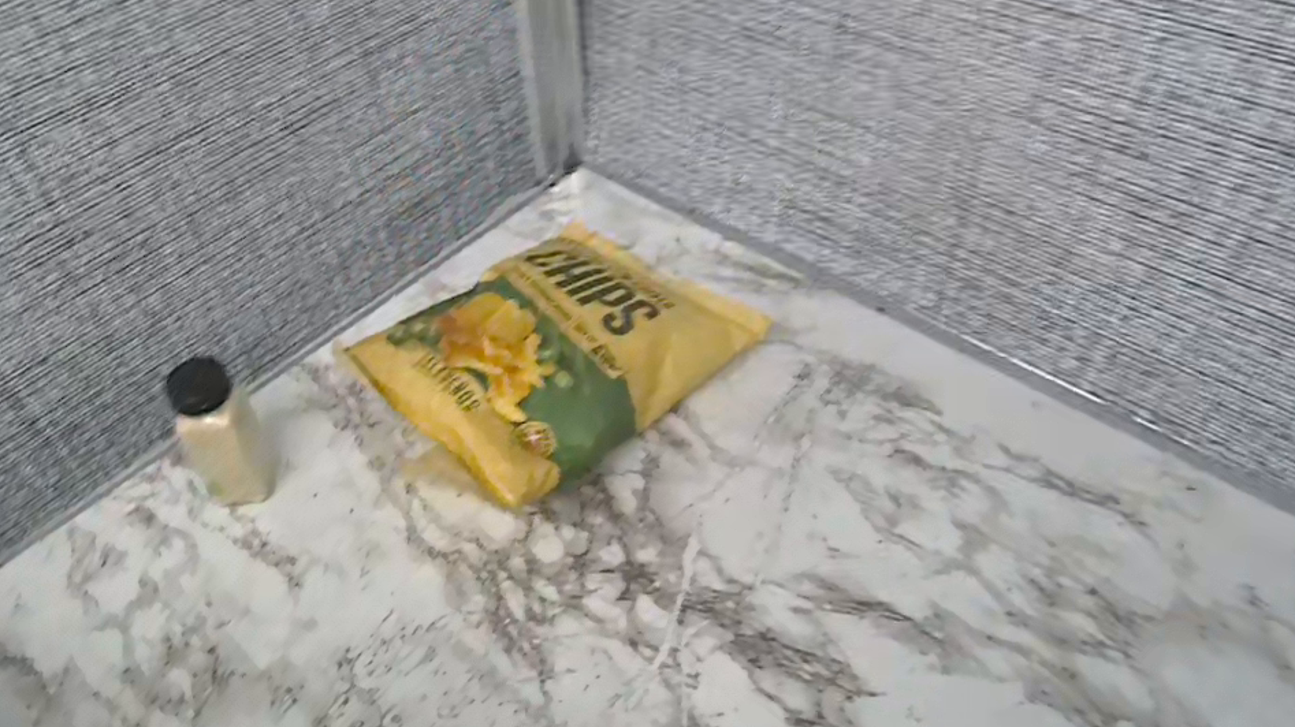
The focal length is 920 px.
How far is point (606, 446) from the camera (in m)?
0.649
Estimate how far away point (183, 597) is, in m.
0.636
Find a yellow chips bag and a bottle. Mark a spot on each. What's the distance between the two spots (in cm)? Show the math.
Yellow chips bag: pixel (533, 368), depth ≈ 65.0 cm
Bottle: pixel (215, 425), depth ≈ 63.2 cm
Gap in the image plane ≈ 22.2 cm
Depth gap = 65.0 − 63.2 = 1.8 cm
Distance = √(gap in the image plane² + depth gap²) = √(22.2² + 1.8²) = 22.3 cm
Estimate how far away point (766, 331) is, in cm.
73.1
